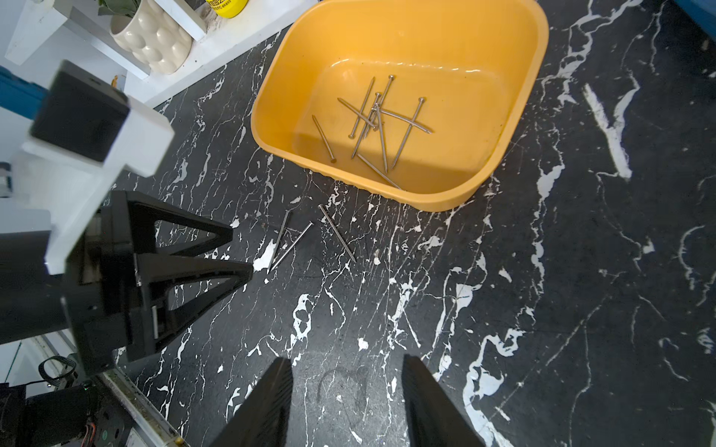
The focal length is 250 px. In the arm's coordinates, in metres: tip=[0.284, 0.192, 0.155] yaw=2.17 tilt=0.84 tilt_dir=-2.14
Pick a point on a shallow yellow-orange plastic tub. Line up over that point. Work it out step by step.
Shallow yellow-orange plastic tub: at (461, 51)
Where the gripper would land: (413, 335)
Error right in the picture ≈ 0.065 m
Error up in the picture ≈ 0.238 m
Picture right, in the arm's axes = (cos(yaw), sin(yaw)) = (cos(2.17), sin(2.17)) = (-0.564, 0.826)
Picture up, in the arm's axes = (-sin(yaw), cos(yaw)) = (-0.826, -0.564)
Move = error right · picture right + error up · picture up = 0.065 · (-0.564, 0.826) + 0.238 · (-0.826, -0.564) = (-0.233, -0.081) m
Target = tip + move = (0.284, 0.192) + (-0.233, -0.081) = (0.051, 0.111) m
Distance to move = √((-0.233)² + (-0.081)²) = 0.247 m
Lined up already (within 0.02 m)? 0.247 ≥ 0.02, so no
